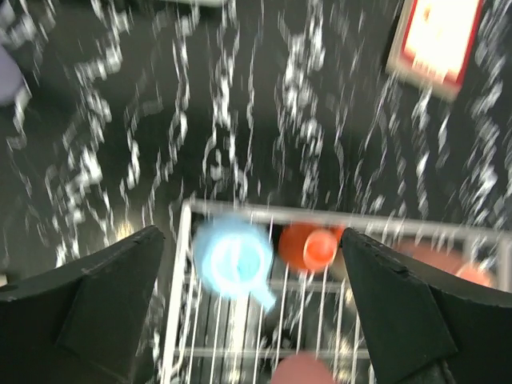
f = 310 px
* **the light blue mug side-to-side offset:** left: 0.020 meters
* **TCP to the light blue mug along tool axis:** 0.056 meters
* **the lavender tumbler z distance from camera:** 0.375 meters
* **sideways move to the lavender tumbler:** left: 0.301 meters
